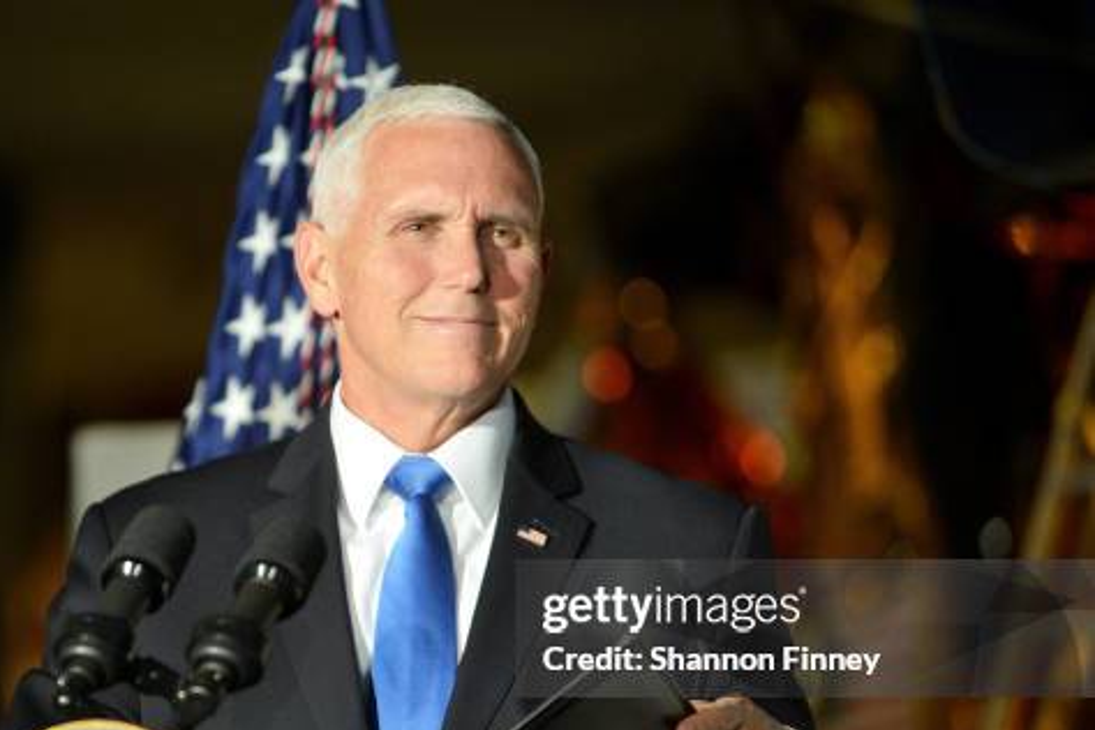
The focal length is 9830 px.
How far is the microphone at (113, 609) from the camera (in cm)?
593.0
